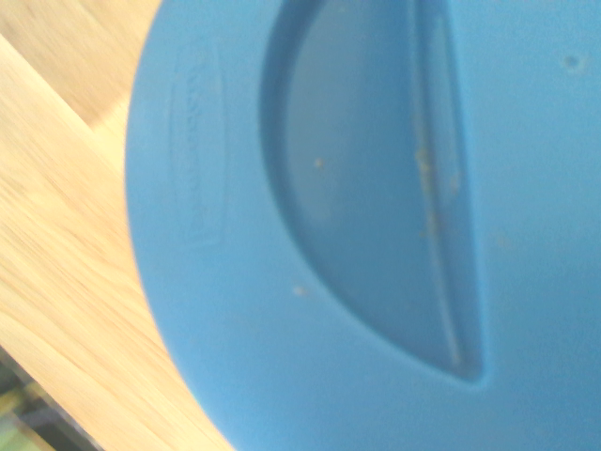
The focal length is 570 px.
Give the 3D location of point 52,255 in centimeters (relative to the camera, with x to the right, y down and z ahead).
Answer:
(-16.1, 2.2, 37.0)

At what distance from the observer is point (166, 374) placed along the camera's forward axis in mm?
377

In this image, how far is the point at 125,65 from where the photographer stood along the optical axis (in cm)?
34.7

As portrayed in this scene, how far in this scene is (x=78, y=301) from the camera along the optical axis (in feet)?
1.223

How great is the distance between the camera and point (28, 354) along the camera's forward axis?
1.250 feet

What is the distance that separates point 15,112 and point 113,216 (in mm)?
87

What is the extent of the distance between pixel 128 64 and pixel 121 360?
189 millimetres

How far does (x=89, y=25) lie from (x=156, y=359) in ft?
0.699

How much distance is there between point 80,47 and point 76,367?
0.674 feet

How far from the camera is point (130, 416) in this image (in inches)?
15.07

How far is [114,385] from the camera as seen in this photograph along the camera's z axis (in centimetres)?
38.0

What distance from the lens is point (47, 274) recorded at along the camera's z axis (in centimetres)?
37.2

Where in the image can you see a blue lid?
[376,235]

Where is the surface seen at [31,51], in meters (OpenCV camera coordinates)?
(-0.165, -0.104, 0.352)

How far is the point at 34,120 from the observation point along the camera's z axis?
0.357 meters
